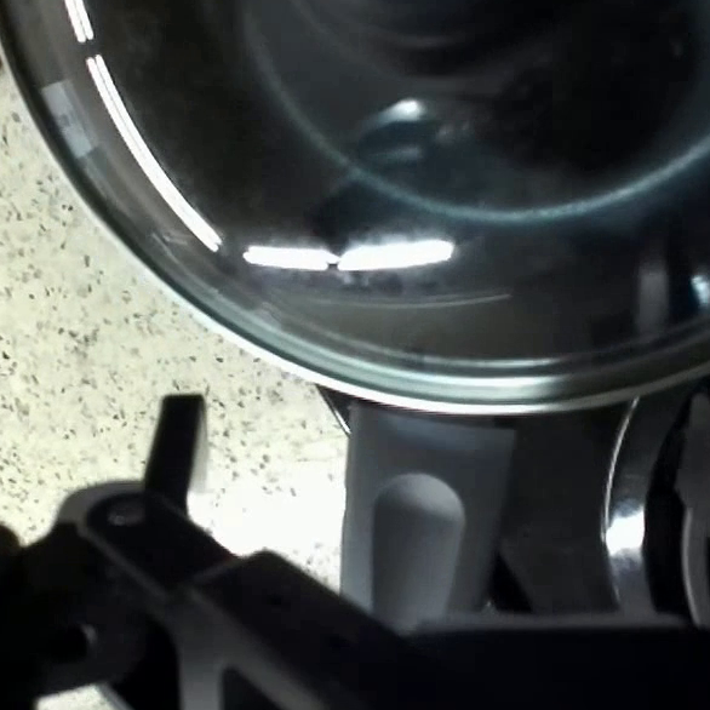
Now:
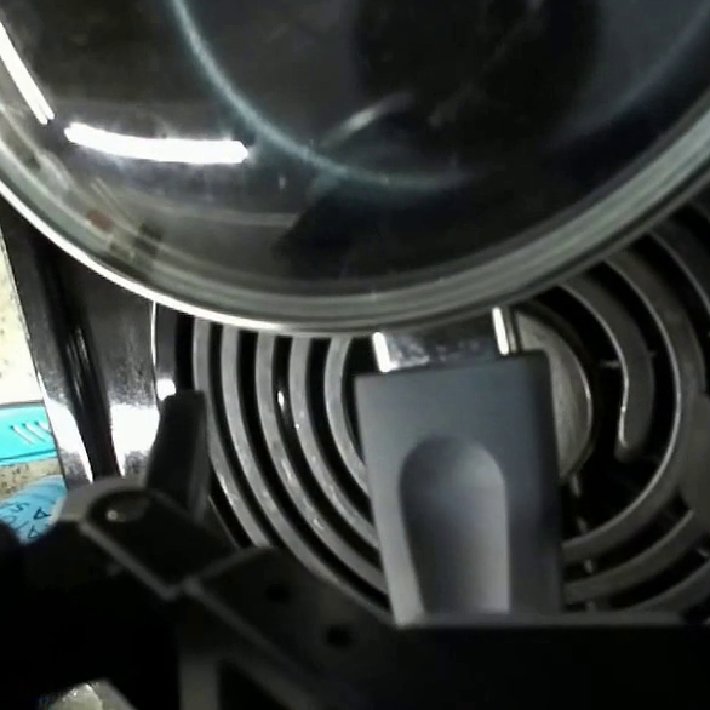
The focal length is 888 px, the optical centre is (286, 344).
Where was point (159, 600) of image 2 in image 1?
on the gripper
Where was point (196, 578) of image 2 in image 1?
on the gripper
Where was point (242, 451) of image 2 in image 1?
out of view
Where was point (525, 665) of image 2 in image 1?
on the gripper
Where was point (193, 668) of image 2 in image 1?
on the gripper
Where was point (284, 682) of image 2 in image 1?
on the gripper
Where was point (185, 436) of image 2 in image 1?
on the gripper
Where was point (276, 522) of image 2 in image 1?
out of view
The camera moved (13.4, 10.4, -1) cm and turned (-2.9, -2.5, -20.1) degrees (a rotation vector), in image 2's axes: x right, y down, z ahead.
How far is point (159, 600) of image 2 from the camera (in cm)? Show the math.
In image 1: it moves with the camera, so can't triangulate
Estimated depth ≈ 9.9 cm
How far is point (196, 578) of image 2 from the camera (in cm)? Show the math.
In image 1: it moves with the camera, so can't triangulate
Estimated depth ≈ 9.5 cm
